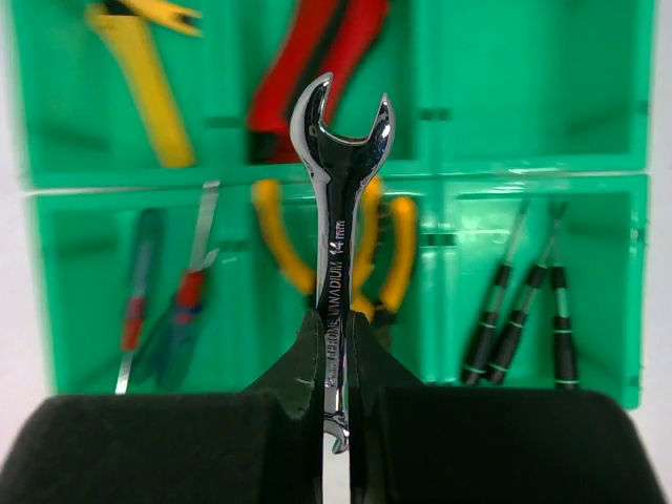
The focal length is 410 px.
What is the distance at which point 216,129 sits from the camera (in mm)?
240

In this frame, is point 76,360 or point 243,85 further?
point 76,360

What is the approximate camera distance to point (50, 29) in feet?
0.825

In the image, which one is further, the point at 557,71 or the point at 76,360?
the point at 557,71

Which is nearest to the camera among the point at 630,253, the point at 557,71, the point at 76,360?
the point at 630,253

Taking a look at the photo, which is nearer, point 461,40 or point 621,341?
point 621,341

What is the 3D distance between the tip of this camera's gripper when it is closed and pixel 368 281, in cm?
12.3

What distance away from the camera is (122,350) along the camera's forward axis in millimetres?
301

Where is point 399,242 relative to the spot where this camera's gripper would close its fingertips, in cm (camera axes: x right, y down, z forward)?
(3.7, -3.1, 9.8)

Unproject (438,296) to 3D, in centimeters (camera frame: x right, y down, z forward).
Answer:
(5.8, 2.5, 24.7)

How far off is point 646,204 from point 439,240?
12.0 cm

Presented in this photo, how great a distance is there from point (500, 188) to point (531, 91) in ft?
0.362

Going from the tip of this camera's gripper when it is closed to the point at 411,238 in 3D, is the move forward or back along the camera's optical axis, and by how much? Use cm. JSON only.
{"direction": "forward", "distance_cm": 9.5}

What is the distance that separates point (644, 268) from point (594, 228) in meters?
0.038

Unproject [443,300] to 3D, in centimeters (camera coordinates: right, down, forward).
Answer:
(6.1, 2.8, 24.8)

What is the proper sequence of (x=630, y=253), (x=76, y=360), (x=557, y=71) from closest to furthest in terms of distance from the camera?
(x=630, y=253), (x=76, y=360), (x=557, y=71)

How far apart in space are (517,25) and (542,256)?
167mm

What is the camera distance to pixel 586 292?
281mm

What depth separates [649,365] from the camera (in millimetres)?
324

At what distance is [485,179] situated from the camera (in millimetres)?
235

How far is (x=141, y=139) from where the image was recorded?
309 mm

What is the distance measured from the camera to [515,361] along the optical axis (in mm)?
319

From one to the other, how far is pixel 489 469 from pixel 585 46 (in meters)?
0.318

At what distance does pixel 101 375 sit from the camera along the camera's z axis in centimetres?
28.3

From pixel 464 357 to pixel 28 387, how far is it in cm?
35.8

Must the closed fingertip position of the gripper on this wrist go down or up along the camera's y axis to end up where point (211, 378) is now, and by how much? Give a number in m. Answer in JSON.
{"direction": "down", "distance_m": 0.074}

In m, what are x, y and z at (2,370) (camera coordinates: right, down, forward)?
(-0.282, 0.096, 0.341)
